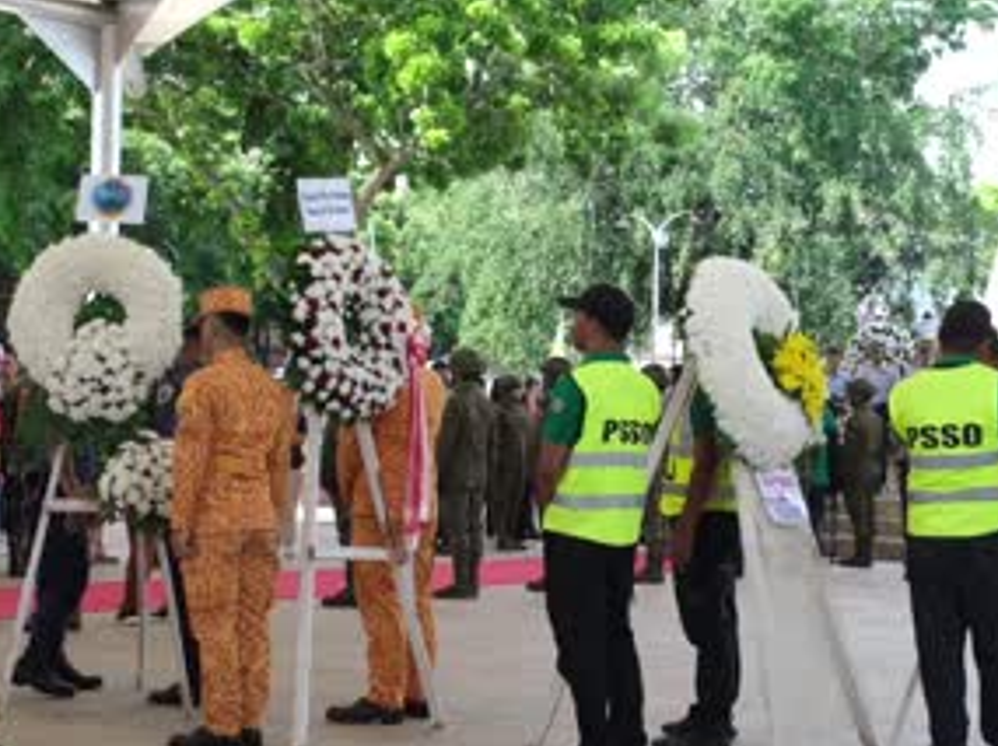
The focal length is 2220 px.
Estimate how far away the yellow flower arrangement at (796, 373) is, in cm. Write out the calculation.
Edges: (782, 336), (820, 427)
Actual span ~ 39.3 cm
Span in the image = sqrt((820 - 782)**2 + (427 - 336)**2) = 99 px
Depth = focal length * actual span / span in the image = 2220 * 39.3 / 99 = 881.3 cm
